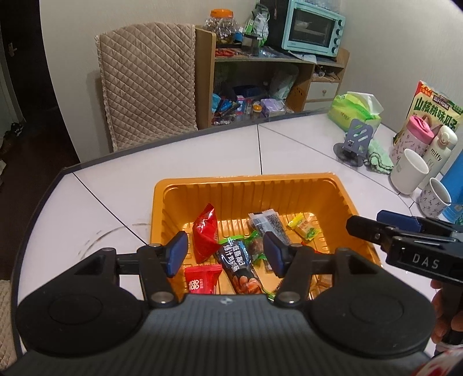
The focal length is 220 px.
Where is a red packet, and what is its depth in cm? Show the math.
Location: (205, 234)
Endpoints: (192, 234), (217, 232)
Size in the image = sqrt((217 - 192)^2 + (234 - 232)^2) = 25 px
True size: about 3.2 cm
Distance = focal length * true size / size in the image = 220 * 3.2 / 25 = 28.2 cm
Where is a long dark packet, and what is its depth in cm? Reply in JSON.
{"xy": [240, 265], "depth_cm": 25.3}
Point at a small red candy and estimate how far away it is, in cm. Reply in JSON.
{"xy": [200, 282], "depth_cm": 23.1}
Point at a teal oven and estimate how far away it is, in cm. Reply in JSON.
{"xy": [315, 27], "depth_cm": 91.1}
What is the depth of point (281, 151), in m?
0.456
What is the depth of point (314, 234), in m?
0.308
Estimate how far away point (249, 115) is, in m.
1.101
